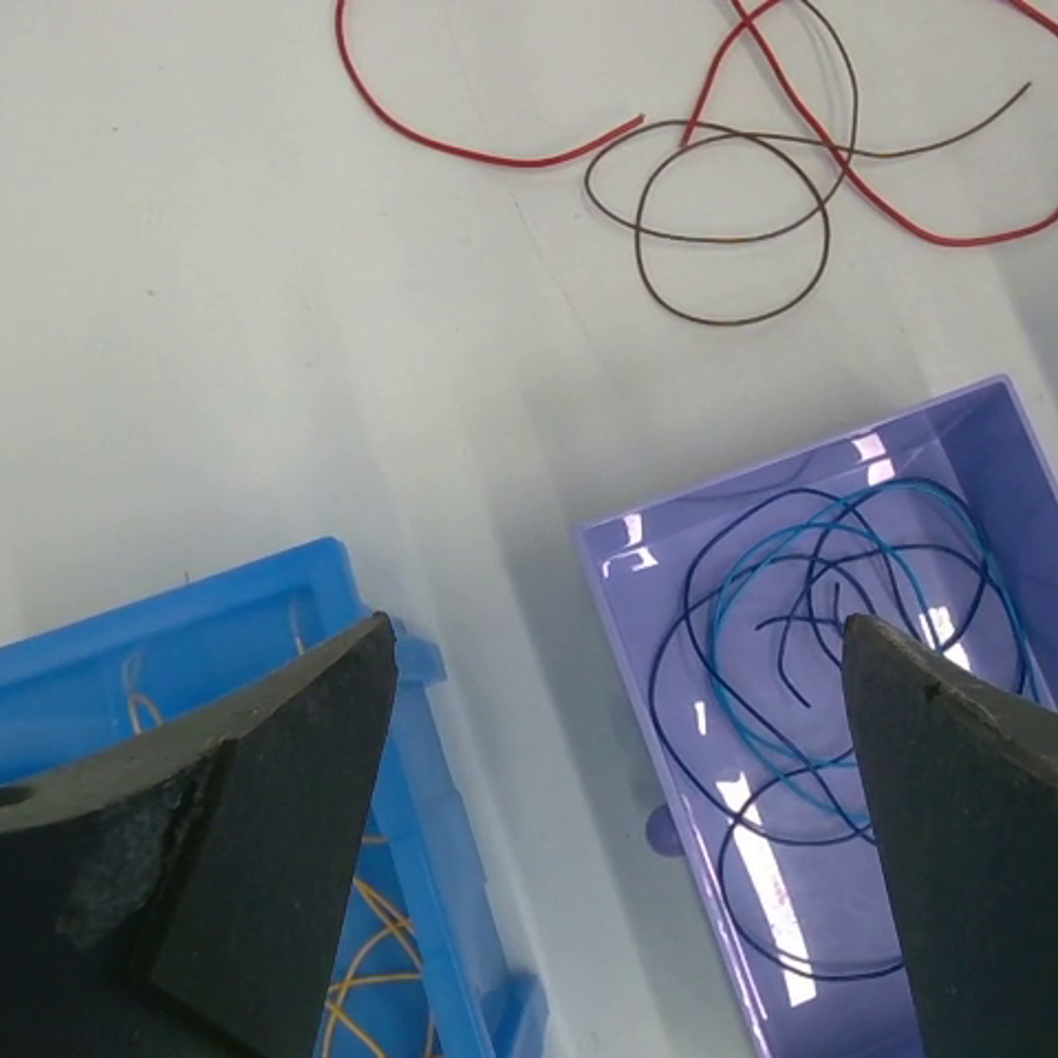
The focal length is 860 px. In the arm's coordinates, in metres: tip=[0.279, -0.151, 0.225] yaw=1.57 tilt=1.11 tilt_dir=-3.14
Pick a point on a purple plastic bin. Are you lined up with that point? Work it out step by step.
Purple plastic bin: at (816, 902)
Where the gripper would land if lowered vertically: (622, 683)
Error right in the picture ~ 0.075 m
Error up in the picture ~ -0.082 m
Picture right, in the arm's axes = (cos(yaw), sin(yaw)) = (cos(1.57), sin(1.57)) = (0.001, 1.000)
Picture up, in the arm's axes = (-sin(yaw), cos(yaw)) = (-1.000, 0.001)
Move = error right * picture right + error up * picture up = 0.075 * (0.001, 1.000) + (-0.082) * (-1.000, 0.001) = (0.082, 0.075) m
Target = tip + move = (0.279, -0.151) + (0.082, 0.075) = (0.361, -0.076) m
Length of the move = sqrt(0.082**2 + 0.075**2) = 0.111 m
Lined up (within 0.02 m)? 0.111 >= 0.02, so no
